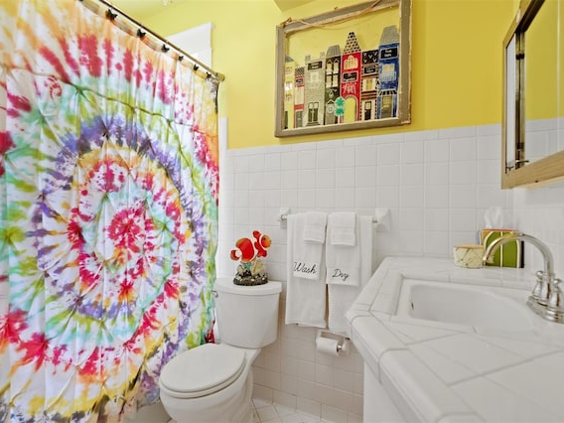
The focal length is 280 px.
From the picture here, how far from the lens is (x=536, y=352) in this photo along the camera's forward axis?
456 mm

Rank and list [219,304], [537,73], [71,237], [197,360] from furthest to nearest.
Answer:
[219,304] → [197,360] → [71,237] → [537,73]

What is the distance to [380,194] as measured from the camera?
1.46 metres

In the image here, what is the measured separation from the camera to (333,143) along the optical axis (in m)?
1.57

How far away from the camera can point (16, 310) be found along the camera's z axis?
905mm

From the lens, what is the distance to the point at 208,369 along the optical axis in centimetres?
124

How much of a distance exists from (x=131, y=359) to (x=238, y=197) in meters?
1.02

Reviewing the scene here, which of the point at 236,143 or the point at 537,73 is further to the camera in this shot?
the point at 236,143

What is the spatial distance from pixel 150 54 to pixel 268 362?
5.93 ft

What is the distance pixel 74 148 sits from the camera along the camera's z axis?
1.06 metres

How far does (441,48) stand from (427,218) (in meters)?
0.84

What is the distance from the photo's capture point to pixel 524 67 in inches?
38.9

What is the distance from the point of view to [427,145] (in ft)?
4.55

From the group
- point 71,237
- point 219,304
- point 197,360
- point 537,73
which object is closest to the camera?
point 537,73

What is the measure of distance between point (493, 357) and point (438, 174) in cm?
111

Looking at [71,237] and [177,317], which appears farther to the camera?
[177,317]

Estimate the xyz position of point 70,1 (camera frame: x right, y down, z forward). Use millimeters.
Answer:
(-805, -800, 1050)

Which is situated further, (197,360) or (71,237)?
(197,360)

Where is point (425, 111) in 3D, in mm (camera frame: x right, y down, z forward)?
(719, -501, 1399)

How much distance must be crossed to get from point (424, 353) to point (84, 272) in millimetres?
1195

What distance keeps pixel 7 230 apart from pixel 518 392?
1.31 meters

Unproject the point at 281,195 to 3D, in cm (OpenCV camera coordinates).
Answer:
(0, -10, 167)

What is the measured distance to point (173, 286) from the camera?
148 centimetres
